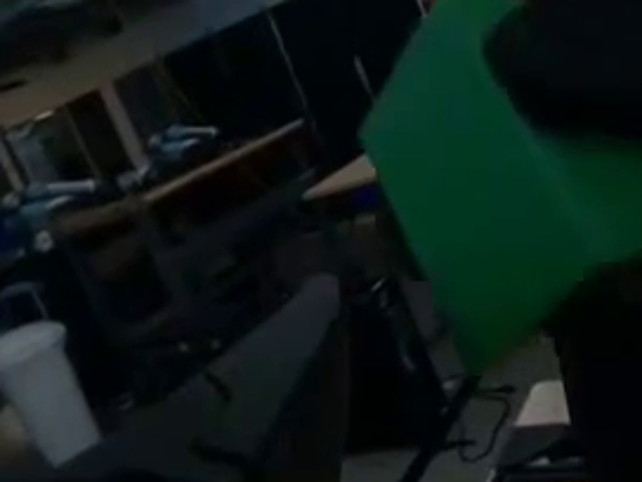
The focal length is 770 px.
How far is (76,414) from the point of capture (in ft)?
11.190

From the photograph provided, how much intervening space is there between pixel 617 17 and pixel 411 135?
0.030m

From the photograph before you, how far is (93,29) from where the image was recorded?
4.940m

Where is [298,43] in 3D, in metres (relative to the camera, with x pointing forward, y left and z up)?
(4.615, 0.128, 1.201)

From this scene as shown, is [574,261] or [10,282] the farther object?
[10,282]

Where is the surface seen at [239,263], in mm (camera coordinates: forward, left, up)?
(3565, 360, -96)

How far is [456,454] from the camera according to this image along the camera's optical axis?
96.02 inches

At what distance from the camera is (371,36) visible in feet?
14.909

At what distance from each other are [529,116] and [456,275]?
0.077 ft

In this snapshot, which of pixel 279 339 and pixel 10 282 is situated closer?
pixel 279 339

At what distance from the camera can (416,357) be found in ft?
8.269

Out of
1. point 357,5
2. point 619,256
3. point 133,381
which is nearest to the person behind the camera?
point 619,256

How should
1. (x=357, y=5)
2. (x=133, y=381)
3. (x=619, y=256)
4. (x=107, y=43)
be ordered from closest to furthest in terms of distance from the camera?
(x=619, y=256)
(x=133, y=381)
(x=357, y=5)
(x=107, y=43)

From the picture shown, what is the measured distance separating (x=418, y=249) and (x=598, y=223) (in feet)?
0.088

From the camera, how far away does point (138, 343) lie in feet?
11.280

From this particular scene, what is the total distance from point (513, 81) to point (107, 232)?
372.4 centimetres

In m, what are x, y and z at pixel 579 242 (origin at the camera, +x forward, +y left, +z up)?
(0.084, -0.029, 0.000)

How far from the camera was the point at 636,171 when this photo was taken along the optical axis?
8.6cm

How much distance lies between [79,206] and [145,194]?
33.3 centimetres

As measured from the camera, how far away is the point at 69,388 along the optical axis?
11.186ft

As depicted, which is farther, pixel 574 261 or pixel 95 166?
pixel 95 166

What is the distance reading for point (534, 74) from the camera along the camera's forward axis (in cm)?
8.4

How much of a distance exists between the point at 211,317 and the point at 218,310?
0.060 metres
